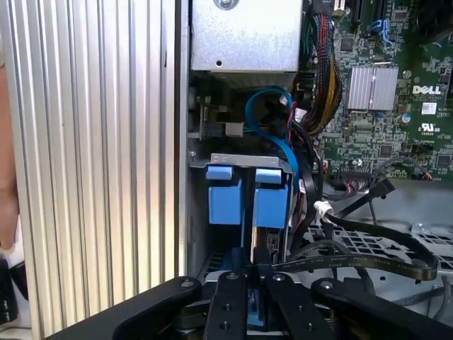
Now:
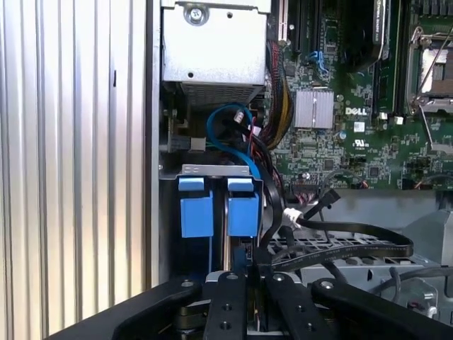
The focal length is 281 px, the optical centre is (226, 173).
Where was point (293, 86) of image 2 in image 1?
[349, 62]
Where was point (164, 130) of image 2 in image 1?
[197, 117]
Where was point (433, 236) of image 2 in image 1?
out of view
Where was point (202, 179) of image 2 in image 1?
[230, 168]
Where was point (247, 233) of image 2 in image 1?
[273, 225]
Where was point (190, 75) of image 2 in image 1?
[219, 63]
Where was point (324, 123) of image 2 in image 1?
[383, 104]
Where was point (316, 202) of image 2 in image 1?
[367, 191]
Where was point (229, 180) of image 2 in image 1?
[258, 171]
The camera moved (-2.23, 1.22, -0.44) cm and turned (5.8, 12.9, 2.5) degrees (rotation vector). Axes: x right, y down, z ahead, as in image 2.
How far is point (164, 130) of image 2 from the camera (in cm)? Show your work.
Same point in image 1: (197, 117)
Lens distortion: small
Corrected for the turn = (197, 117) rotated by (-5.8, -12.9, -2.5) degrees = (129, 147)
Parallax in x = 129 - 164 = -35 px
Pixels from centre = 129 - 226 = -97 px
Depth = (focal length · move right - pixels from centre · move ahead) / parallax = (281 · (-2.23) - (-97) · (-0.44)) / (-35) = (-626.63 - 42.68) / (-35) = -669.31 / (-35) = 19.1 cm
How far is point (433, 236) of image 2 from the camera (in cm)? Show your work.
Same point in image 1: out of view, so can't triangulate
Depth by eye ≈ 27.3 cm
